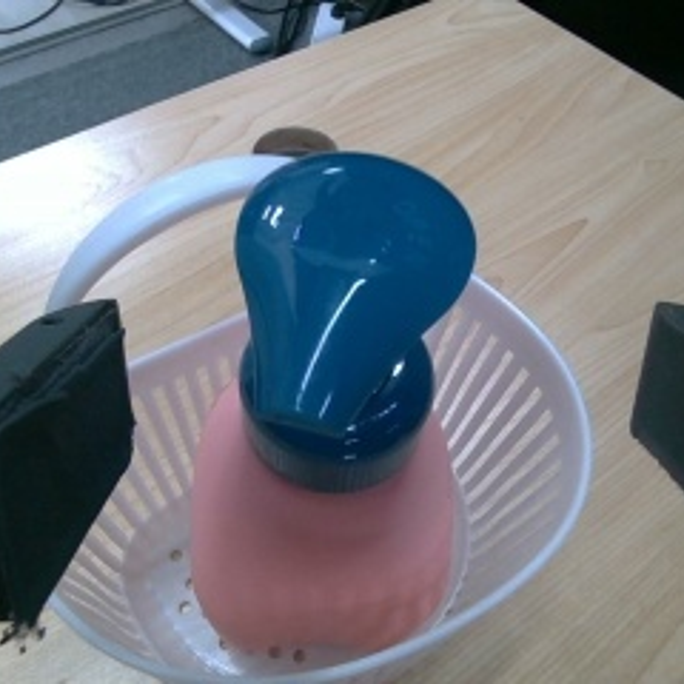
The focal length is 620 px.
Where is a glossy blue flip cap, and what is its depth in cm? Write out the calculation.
Location: (354, 232)
Endpoints: (246, 294), (457, 294)
Apparent size = 457 - 246 = 211 px
True size ~ 2.7 cm
Depth = focal length * true size / apparent size = 620 * 2.7 / 211 = 7.9 cm
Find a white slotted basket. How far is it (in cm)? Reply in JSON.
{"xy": [511, 406], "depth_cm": 18.5}
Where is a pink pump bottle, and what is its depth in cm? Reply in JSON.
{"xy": [320, 537], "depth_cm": 12.5}
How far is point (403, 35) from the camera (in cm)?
43.1
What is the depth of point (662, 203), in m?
0.349
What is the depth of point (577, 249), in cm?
32.4
